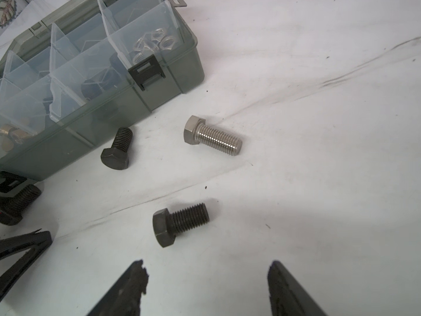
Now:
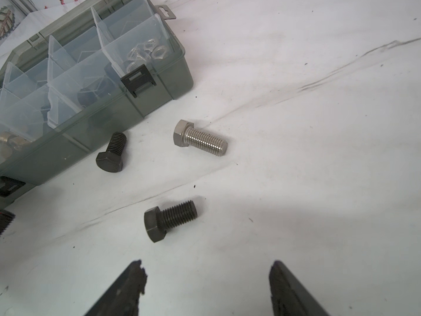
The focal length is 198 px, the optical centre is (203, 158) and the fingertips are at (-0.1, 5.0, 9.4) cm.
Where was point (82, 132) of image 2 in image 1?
[85, 126]
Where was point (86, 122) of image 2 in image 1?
[90, 116]
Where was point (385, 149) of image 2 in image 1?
[416, 153]
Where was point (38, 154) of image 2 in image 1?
[40, 149]
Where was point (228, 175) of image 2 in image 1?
[242, 176]
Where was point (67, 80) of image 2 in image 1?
[70, 70]
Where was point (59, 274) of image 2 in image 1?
[62, 276]
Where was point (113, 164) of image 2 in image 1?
[119, 161]
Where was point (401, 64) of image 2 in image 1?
out of view
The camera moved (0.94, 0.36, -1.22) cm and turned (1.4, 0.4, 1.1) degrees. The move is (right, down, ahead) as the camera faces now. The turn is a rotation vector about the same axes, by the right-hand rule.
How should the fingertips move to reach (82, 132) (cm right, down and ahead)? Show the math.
Same point in image 1: (85, 126)
Lens distortion: small
Corrected for the turn = (85, 126) rotated by (-1.4, -0.4, -1.1) degrees = (83, 133)
Shift in x = 83 - 82 = 1 px, too small to triangulate
Depth ≈ 20.9 cm
Right of the camera ≈ -12.9 cm
Down from the camera ≈ -2.6 cm
From the fingertips = (right, down, depth) - fingertips = (-12.9, -2.6, 20.9) - (-0.1, 5.0, 9.4) = (-12.8, -7.6, 11.5) cm
Between the fingers? no
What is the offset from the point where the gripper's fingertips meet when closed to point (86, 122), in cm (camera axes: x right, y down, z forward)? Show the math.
Same point in image 1: (90, 116)
Lens distortion: small
Corrected for the turn = (90, 116) rotated by (-1.4, -0.4, -1.1) degrees = (88, 123)
Shift in x = 88 - 86 = 2 px, too small to triangulate
Depth ≈ 20.2 cm
Right of the camera ≈ -12.0 cm
Down from the camera ≈ -3.5 cm
From the fingertips = (right, down, depth) - fingertips = (-12.0, -3.5, 20.2) - (-0.1, 5.0, 9.4) = (-11.9, -8.5, 10.8) cm
Between the fingers? no
